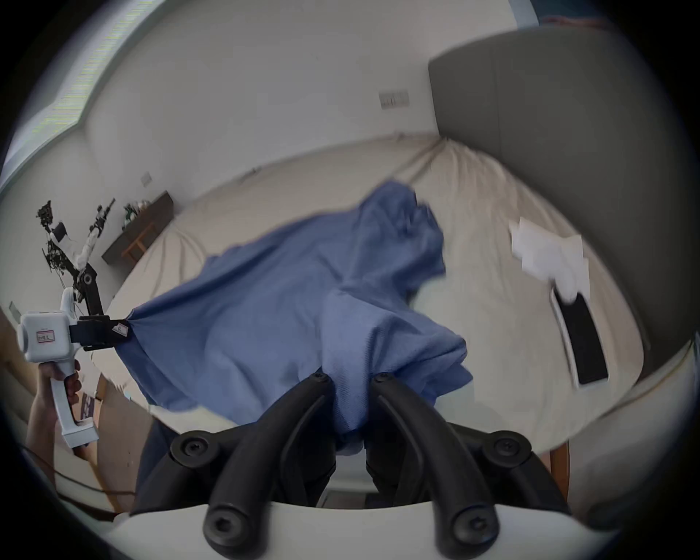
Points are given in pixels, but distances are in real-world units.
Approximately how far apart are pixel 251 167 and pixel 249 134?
10.27 inches

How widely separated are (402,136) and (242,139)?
108.5 cm

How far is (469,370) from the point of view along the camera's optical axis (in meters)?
0.21

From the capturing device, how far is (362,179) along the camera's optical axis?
24.74 inches

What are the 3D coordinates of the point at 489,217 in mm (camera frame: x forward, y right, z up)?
(367, 300, 136)

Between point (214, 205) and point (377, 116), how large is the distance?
1.13 m

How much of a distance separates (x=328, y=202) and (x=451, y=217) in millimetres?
336

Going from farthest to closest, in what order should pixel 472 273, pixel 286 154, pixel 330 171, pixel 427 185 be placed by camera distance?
pixel 286 154
pixel 330 171
pixel 427 185
pixel 472 273

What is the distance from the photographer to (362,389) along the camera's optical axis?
0.09m

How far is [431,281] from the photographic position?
29.9 centimetres

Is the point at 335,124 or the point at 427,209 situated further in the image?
the point at 335,124

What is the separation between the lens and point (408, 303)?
28.2 centimetres

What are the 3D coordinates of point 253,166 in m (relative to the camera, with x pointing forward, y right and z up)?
(1.285, -0.712, 0.847)

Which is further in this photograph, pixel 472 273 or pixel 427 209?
pixel 427 209

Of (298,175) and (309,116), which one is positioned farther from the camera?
(309,116)

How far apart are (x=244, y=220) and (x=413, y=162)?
0.64 metres

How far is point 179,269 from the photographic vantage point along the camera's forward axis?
558 mm

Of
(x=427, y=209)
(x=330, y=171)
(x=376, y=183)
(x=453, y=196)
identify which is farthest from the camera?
(x=330, y=171)

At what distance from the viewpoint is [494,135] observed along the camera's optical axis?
1.611ft

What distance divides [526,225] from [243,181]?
145.1cm

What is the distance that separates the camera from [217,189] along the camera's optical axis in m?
1.31

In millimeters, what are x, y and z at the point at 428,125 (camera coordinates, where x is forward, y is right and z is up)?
(1048, 518, 1013)

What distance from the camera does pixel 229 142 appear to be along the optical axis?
3.665 ft
